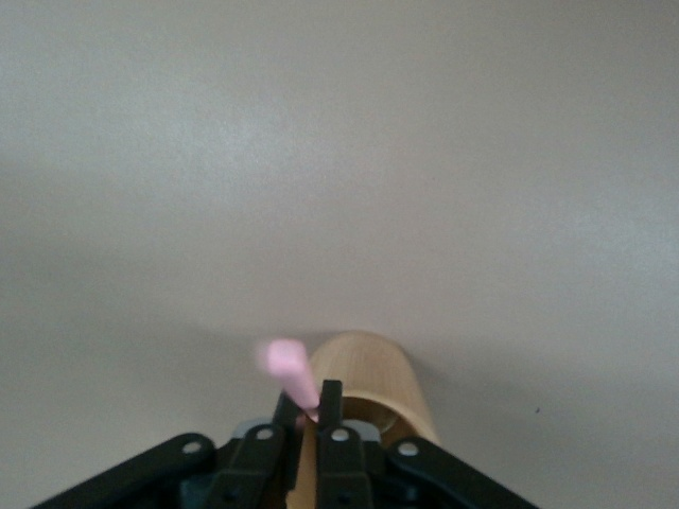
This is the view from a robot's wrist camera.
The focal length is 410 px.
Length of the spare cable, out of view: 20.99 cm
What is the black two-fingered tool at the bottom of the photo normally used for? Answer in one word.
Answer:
Gripping
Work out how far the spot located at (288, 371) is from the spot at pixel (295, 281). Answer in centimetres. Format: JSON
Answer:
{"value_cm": 18.3}
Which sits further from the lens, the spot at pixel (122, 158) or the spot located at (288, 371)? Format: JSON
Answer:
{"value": "spot at pixel (122, 158)"}
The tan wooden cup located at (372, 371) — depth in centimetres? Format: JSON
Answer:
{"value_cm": 21.4}
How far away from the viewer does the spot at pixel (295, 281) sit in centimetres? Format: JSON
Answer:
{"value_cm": 29.6}
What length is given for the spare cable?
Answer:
The spare cable's length is given as 20.99 cm.
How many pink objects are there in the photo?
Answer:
There is one pink object.
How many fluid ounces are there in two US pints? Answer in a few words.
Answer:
32 US fluid ounces
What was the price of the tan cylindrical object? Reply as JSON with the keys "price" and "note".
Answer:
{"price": null, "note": "The price can't be told from the photo."}
